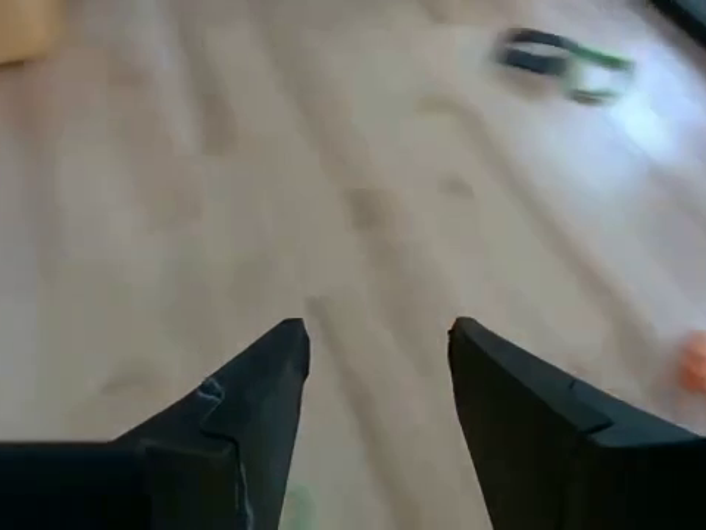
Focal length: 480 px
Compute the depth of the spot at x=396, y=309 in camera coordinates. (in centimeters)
28.4 cm
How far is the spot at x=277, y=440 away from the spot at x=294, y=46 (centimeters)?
38.9 cm
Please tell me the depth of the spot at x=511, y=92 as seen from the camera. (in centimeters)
38.3 cm
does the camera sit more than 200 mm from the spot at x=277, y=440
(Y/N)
N
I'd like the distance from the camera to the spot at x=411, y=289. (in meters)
0.292 m
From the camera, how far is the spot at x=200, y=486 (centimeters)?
4.4 cm
